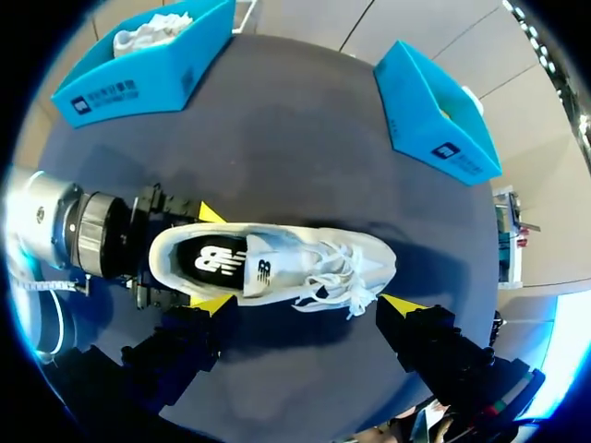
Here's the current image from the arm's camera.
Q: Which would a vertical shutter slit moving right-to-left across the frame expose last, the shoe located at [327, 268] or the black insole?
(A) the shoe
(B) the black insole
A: B
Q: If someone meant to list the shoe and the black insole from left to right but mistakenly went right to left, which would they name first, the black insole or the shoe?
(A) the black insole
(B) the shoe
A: B
